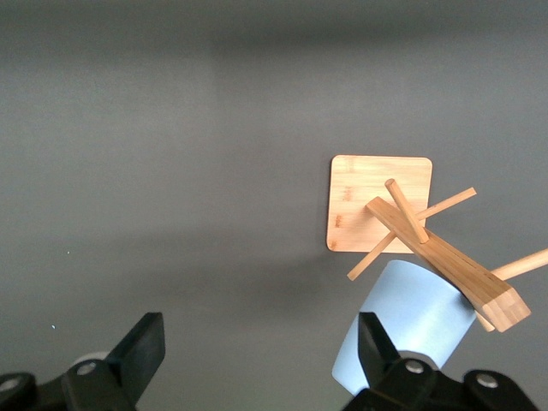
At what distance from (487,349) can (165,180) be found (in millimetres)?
653

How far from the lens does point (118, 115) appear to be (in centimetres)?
53.2

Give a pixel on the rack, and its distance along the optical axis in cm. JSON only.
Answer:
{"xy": [363, 201], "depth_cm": 54.1}

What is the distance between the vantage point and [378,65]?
0.510 meters

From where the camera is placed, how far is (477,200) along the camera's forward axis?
55.0cm

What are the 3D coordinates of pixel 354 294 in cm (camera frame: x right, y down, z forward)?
(13.9, 15.6, 58.6)

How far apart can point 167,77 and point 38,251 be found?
38.0cm

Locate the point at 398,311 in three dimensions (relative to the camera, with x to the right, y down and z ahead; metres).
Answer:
(0.093, 0.080, 0.251)

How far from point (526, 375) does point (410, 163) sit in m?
0.465

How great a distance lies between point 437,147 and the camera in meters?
0.534

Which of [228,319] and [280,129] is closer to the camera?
[280,129]

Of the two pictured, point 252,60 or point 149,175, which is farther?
point 149,175

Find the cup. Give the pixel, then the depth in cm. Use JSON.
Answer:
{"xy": [415, 321], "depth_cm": 24.4}

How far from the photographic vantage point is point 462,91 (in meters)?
0.516

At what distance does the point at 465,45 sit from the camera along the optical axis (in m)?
0.503

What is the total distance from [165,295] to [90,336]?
6.66 inches

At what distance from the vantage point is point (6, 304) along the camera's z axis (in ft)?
1.970

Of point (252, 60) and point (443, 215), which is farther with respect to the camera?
point (443, 215)

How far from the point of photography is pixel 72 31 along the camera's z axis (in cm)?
50.9
